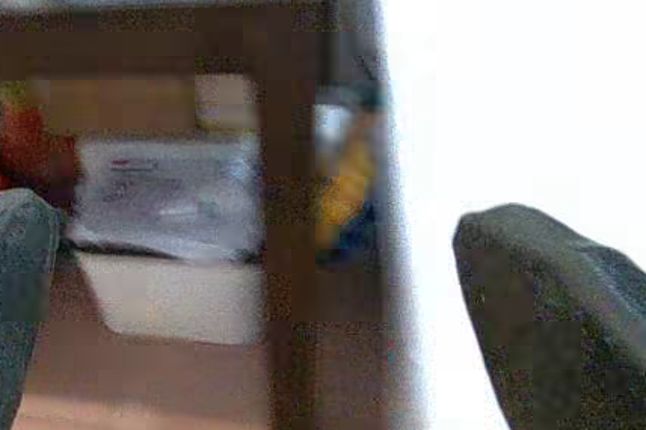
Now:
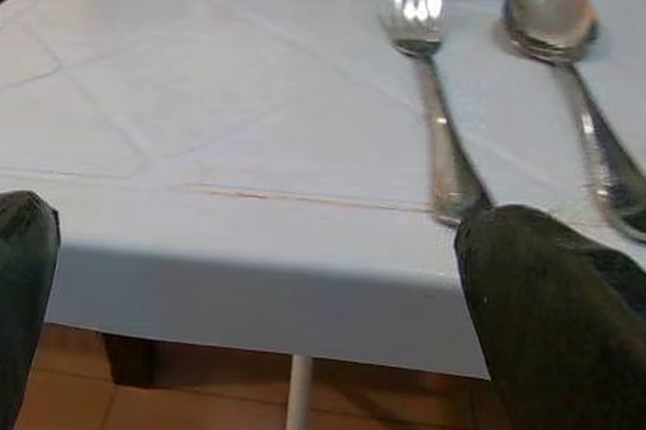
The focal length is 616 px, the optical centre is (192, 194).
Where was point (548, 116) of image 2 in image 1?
out of view
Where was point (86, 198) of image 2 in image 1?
out of view
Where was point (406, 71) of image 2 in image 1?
out of view
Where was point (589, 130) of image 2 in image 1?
out of view
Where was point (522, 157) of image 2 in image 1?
out of view
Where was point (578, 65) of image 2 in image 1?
out of view
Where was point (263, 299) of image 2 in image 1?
out of view
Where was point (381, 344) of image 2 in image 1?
out of view
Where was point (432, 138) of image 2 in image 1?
out of view
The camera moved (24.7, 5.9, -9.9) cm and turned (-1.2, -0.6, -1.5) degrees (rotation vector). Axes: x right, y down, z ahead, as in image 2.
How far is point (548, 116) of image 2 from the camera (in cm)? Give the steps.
Same point in image 1: out of view, so can't triangulate
Depth ≈ 23.3 cm
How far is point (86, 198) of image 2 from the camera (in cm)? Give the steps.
Same point in image 1: out of view, so can't triangulate
Depth ≈ 21.2 cm
